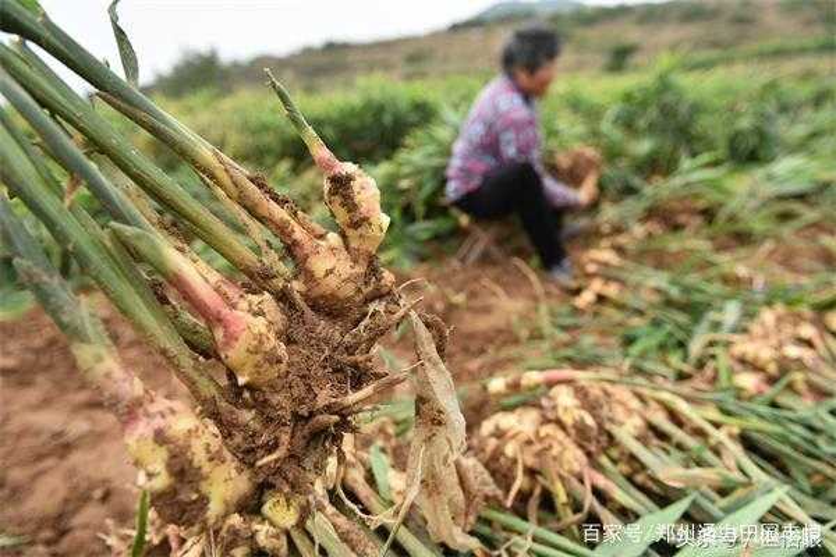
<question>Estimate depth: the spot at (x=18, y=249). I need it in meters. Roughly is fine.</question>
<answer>2.52 m</answer>
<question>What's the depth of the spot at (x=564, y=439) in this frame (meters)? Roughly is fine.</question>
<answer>3.21 m</answer>
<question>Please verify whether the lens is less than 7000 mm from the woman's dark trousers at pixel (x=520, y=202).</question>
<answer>yep</answer>
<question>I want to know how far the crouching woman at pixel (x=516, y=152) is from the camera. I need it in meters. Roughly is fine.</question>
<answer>4.58 m</answer>
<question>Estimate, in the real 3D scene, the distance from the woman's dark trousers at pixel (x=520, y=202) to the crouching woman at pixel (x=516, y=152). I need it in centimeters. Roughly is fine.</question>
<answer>21 cm</answer>
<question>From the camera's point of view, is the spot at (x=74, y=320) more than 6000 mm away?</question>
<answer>nope</answer>
